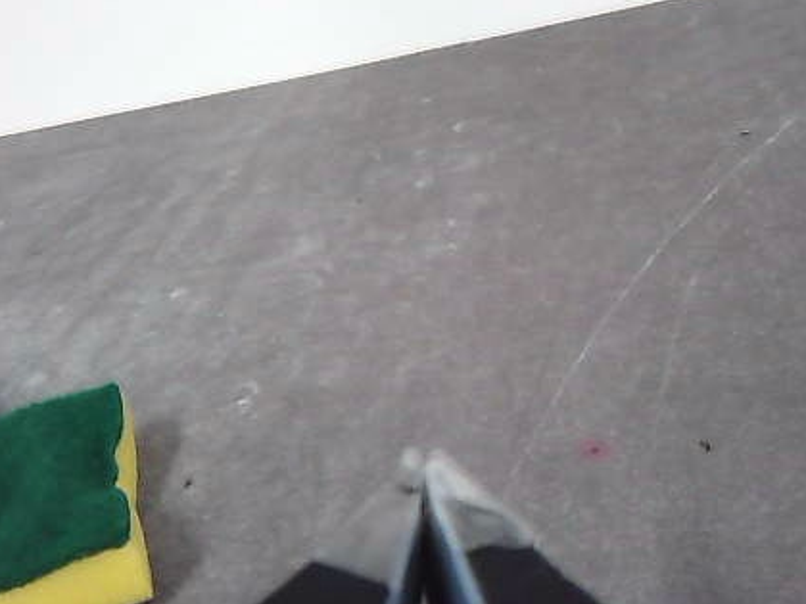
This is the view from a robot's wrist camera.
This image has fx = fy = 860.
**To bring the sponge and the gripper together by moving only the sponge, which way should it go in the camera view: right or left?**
right

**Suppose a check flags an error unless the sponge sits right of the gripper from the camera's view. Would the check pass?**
no

